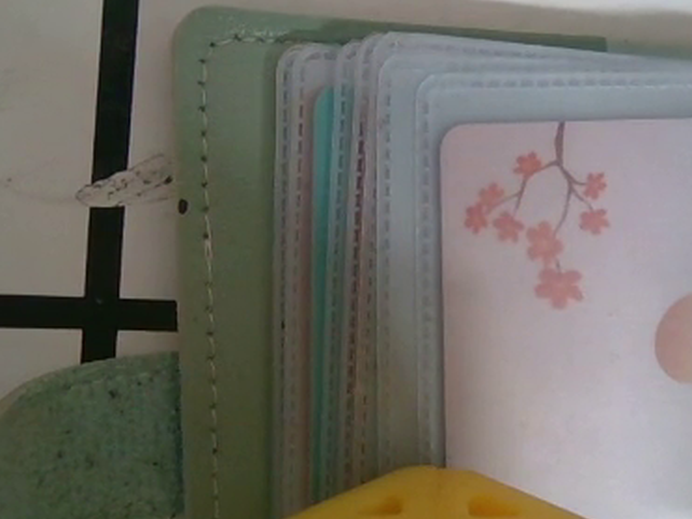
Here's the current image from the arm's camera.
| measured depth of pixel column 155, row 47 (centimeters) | 8.9 |
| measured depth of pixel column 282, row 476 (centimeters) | 9.4 |
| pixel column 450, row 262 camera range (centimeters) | 8.9 |
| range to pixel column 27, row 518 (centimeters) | 8.7 |
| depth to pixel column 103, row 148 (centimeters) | 9.0 |
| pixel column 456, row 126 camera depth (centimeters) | 8.7 |
